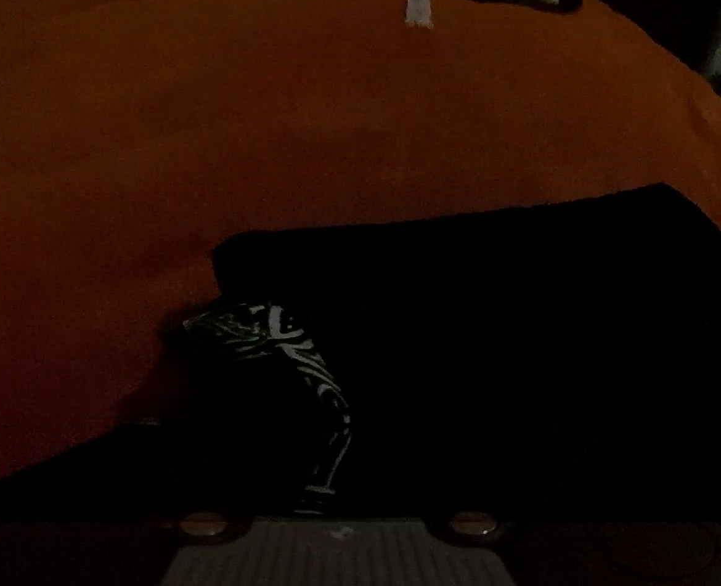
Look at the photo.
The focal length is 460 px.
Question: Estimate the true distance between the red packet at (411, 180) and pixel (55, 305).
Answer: not in view

